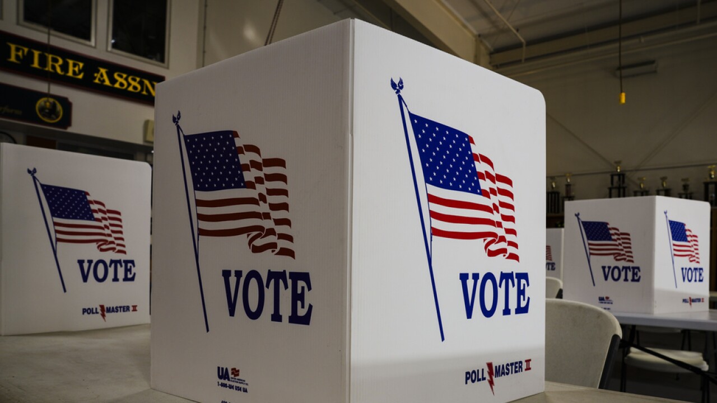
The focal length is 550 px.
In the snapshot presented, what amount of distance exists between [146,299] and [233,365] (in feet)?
2.83

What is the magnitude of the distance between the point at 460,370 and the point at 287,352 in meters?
0.23

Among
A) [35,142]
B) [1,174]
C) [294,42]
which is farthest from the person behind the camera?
[35,142]

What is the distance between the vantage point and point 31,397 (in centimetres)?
72

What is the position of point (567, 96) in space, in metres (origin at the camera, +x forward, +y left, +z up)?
(8.64, -3.30, 1.66)

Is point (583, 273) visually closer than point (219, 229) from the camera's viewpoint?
No

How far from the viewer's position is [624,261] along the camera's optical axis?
8.32 feet

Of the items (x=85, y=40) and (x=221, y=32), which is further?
(x=221, y=32)

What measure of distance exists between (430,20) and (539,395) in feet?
22.1

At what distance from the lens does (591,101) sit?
330 inches

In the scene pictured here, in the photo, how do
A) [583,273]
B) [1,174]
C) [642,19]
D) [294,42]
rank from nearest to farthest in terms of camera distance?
[294,42], [1,174], [583,273], [642,19]

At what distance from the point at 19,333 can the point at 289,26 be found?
19.7 feet

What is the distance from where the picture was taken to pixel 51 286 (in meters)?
1.26

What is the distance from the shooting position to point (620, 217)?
98.7 inches

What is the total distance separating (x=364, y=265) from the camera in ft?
1.89

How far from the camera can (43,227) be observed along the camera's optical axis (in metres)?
1.25

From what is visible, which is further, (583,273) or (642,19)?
(642,19)

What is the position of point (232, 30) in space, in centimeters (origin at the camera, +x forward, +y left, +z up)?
(617, 143, 193)

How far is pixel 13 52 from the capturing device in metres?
4.34

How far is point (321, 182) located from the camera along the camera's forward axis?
1.95ft

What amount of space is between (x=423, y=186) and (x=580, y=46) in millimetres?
8328

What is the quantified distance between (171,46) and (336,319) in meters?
5.55

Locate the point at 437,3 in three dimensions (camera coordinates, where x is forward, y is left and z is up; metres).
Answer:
(7.32, -1.06, 2.66)
